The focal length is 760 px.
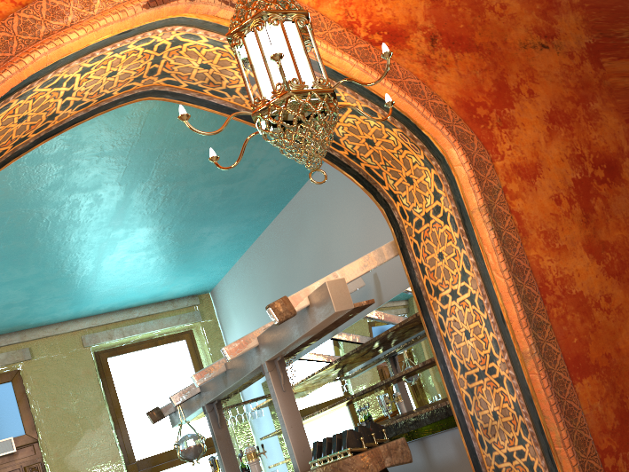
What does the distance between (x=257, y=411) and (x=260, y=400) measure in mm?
997

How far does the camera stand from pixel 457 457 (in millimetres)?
7345

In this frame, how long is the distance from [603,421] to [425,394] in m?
2.43

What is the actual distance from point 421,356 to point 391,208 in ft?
5.82

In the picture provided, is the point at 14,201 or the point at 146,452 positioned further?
the point at 146,452

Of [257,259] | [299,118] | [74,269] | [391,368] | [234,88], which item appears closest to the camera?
[299,118]

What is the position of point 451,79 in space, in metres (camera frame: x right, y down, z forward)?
(1.06, -1.25, 6.07)

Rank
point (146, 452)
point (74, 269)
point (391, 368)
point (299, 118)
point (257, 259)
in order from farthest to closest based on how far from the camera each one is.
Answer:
point (146, 452)
point (257, 259)
point (74, 269)
point (391, 368)
point (299, 118)

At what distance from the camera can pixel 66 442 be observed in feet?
37.5

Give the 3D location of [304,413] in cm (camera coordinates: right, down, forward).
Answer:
(-11, 241, 1032)

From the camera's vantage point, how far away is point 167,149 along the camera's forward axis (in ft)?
24.3

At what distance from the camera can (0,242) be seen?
837 centimetres

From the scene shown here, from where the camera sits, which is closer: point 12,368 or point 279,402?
point 279,402

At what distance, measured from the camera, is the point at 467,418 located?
6.10m

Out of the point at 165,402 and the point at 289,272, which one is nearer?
the point at 289,272

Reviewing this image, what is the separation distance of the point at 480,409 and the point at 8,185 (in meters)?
4.54

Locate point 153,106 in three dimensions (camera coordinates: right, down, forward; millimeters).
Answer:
(-1290, -1027, 6577)

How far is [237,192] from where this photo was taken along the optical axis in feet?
29.5

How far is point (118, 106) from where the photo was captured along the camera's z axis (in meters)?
6.18

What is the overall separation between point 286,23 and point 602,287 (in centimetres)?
340

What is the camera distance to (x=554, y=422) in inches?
204

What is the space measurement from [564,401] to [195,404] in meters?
5.37

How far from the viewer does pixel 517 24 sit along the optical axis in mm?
6599
